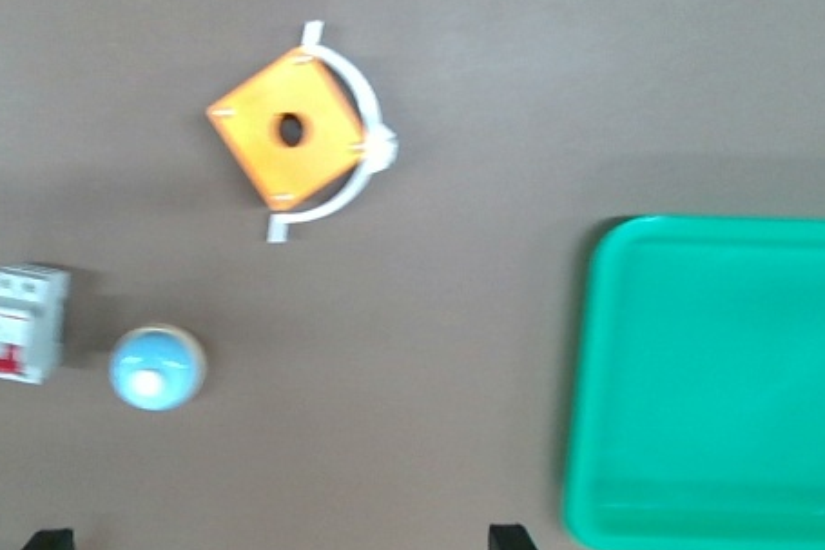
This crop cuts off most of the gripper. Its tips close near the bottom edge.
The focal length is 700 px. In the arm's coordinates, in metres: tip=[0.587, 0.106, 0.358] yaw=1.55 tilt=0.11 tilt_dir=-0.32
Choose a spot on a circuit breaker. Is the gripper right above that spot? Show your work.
Circuit breaker: pixel (17, 322)
Going straight down, the gripper lands at: (325, 256)
Error right in the picture: about -0.207 m
Error up in the picture: about -0.033 m
Picture right, in the arm's axes = (cos(yaw), sin(yaw)) = (cos(1.55), sin(1.55)) = (0.021, 1.000)
Picture up, in the arm's axes = (-sin(yaw), cos(yaw)) = (-1.000, 0.021)
Move = error right * picture right + error up * picture up = -0.207 * (0.021, 1.000) + (-0.033) * (-1.000, 0.021) = (0.029, -0.208) m
Goal = tip + move = (0.587, 0.106) + (0.029, -0.208) = (0.616, -0.102) m
Distance to move = sqrt(0.029^2 + (-0.208)^2) = 0.210 m
Lined up (within 0.02 m)? 0.210 >= 0.02, so no
